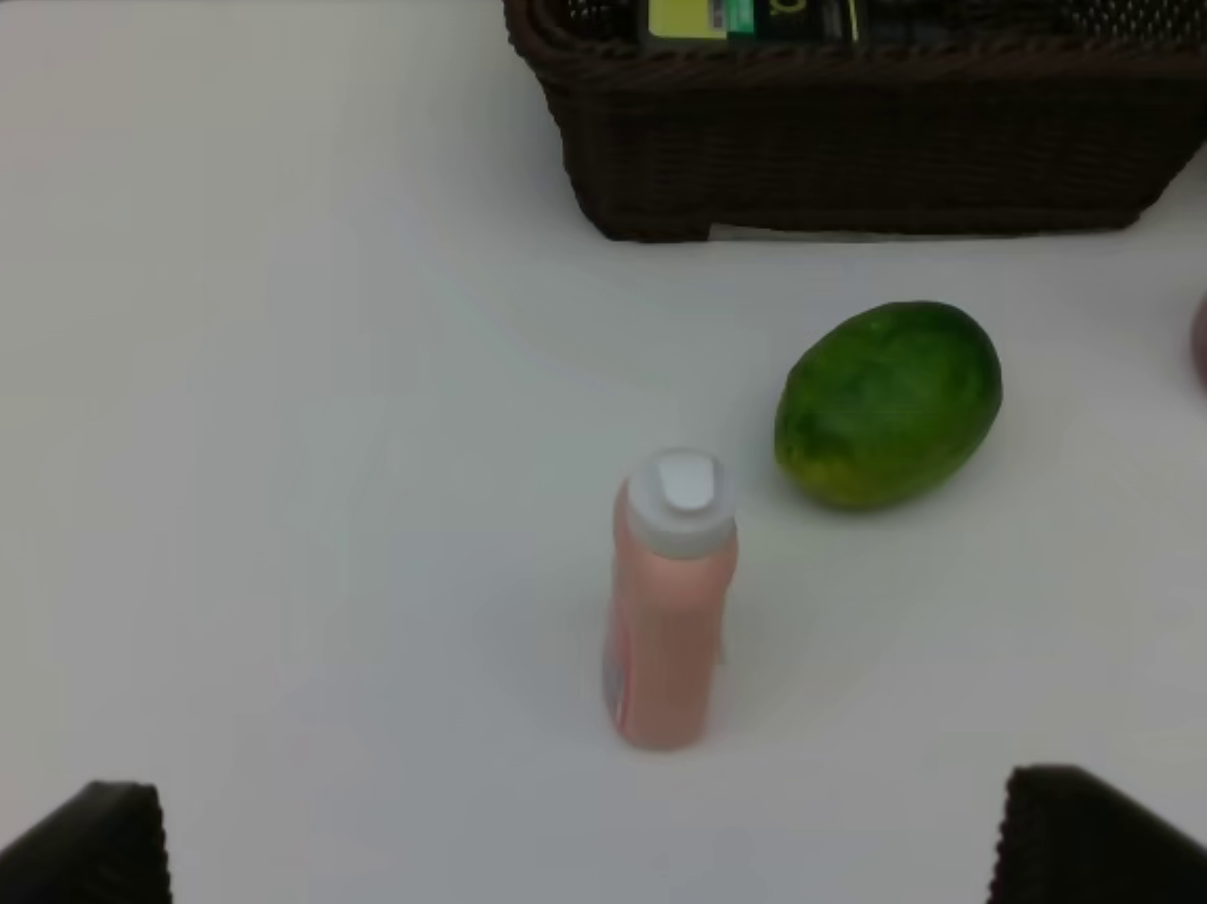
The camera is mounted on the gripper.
- the pink bottle near (676,502) measured width: 30 mm
- dist the dark basket near (1054,114) to the pink bottle near (676,502): 265 mm
- the pink bottle near (676,502) z distance from camera: 314 mm
- depth at the dark basket: 475 mm
